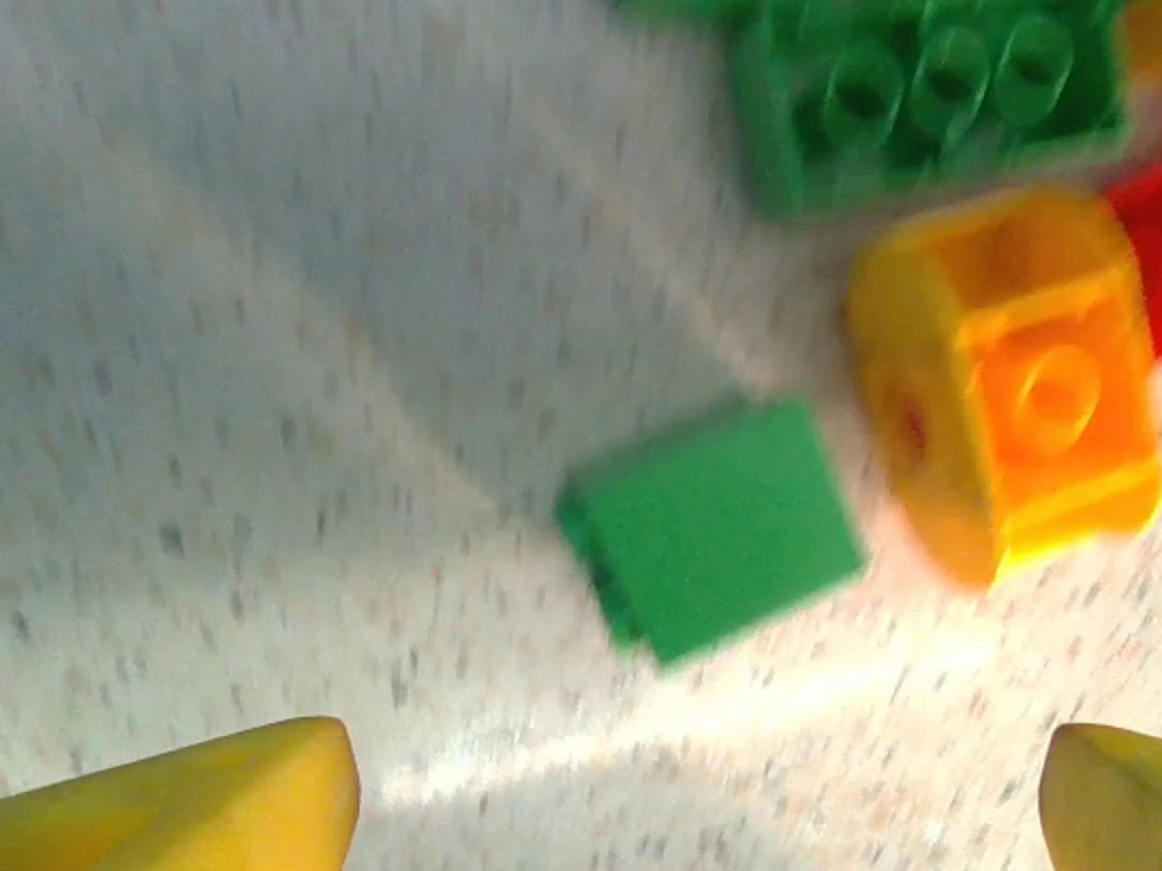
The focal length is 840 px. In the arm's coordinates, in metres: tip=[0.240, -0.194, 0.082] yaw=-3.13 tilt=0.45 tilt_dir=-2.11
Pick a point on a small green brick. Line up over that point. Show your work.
Small green brick: pixel (711, 527)
Spot straight below the gripper: (638, 660)
Offset right in the image: about 0.011 m
Offset up in the image: about 0.020 m
Image right, in the arm's axes = (cos(yaw), sin(yaw)) = (cos(-3.13), sin(-3.13)) = (-1.000, -0.012)
Image up, in the arm's axes = (-sin(yaw), cos(yaw)) = (0.012, -1.000)
Move = offset right * image right + offset up * image up = 0.011 * (-1.000, -0.012) + 0.020 * (0.012, -1.000) = (-0.011, -0.020) m
New position = tip + move = (0.240, -0.194) + (-0.011, -0.020) = (0.229, -0.214) m
Length of the move = sqrt((-0.011)^2 + (-0.020)^2) = 0.023 m
Lined up to begin with (within 0.02 m)? 0.023 >= 0.02, so no
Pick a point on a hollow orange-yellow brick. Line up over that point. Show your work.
Hollow orange-yellow brick: pixel (996, 317)
Spot straight below the gripper: (638, 660)
Offset right in the image: about 0.054 m
Offset up in the image: about 0.052 m
Image right, in the arm's axes = (cos(yaw), sin(yaw)) = (cos(-3.13), sin(-3.13)) = (-1.000, -0.012)
Image up, in the arm's axes = (-sin(yaw), cos(yaw)) = (0.012, -1.000)
Move = offset right * image right + offset up * image up = 0.054 * (-1.000, -0.012) + 0.052 * (0.012, -1.000) = (-0.053, -0.053) m
New position = tip + move = (0.240, -0.194) + (-0.053, -0.053) = (0.187, -0.247) m
Length of the move = sqrt((-0.053)^2 + (-0.053)^2) = 0.075 m
Lined up to begin with (within 0.02 m)? 0.075 >= 0.02, so no
